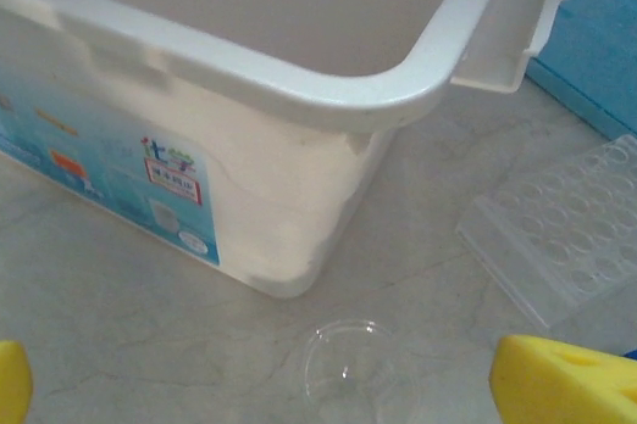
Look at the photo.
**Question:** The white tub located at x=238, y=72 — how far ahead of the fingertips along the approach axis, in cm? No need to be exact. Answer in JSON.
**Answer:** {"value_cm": 6}

